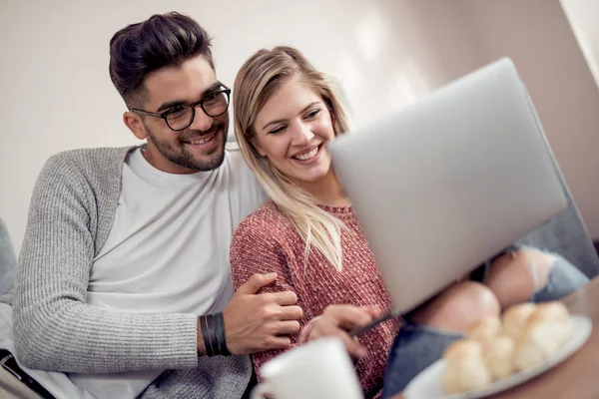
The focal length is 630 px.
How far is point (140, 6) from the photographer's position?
2.42m

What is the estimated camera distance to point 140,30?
1681 mm

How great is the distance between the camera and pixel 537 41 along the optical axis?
2.82 metres

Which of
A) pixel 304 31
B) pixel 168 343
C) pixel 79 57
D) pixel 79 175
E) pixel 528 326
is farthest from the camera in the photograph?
pixel 304 31

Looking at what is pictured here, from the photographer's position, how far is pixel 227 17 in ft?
8.74

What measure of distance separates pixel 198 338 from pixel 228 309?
0.34 feet

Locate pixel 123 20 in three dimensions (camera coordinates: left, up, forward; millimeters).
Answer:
(664, 675, 2361)

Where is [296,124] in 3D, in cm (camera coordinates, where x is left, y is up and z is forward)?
(1, 17, 142)

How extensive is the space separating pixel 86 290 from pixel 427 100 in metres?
1.11

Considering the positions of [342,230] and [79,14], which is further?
[79,14]

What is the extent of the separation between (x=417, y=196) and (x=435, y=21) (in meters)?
2.70

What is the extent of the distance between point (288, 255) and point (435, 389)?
661mm

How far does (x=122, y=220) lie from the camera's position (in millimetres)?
1670

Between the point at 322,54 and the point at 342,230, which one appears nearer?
the point at 342,230

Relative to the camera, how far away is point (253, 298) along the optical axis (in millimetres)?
1293

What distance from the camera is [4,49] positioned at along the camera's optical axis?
207cm

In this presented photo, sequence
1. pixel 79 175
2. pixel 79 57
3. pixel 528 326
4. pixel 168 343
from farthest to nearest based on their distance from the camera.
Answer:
pixel 79 57
pixel 79 175
pixel 168 343
pixel 528 326

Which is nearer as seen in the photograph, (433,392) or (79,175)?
(433,392)

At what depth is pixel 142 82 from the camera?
5.61ft

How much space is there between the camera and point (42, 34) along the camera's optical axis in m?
2.16

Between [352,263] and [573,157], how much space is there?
187 centimetres

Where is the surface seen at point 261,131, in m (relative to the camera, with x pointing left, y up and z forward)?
(0.09, 0.16, 1.44)

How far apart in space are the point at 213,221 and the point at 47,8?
1.11 m
